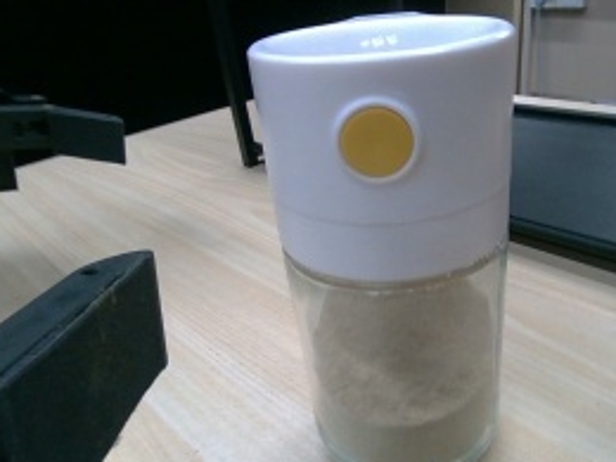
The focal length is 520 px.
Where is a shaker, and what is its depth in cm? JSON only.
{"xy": [389, 185], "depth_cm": 11.3}
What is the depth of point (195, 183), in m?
0.425
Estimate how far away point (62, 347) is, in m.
0.066
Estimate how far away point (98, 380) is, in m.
0.074
